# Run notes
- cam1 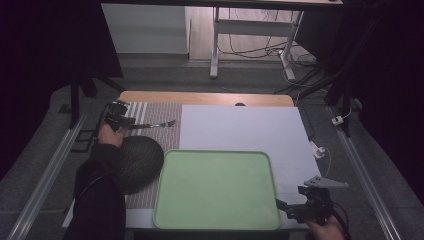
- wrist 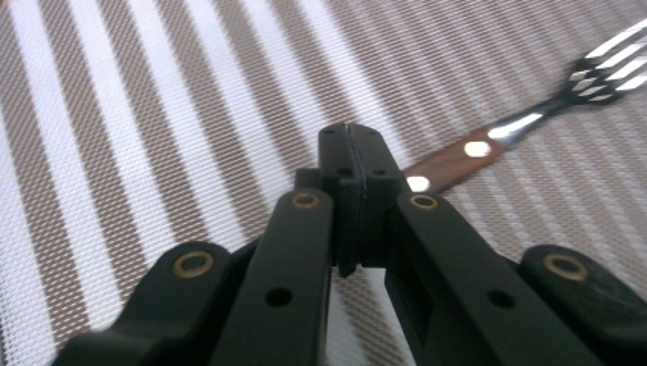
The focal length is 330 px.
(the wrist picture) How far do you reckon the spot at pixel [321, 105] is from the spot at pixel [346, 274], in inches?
2.6 inches
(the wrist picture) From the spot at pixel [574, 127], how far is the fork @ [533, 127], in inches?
0.7 inches
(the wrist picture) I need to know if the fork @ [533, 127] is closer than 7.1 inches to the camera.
yes
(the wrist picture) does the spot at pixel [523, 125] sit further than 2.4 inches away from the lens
yes
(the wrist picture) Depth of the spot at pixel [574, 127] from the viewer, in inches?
5.1 inches
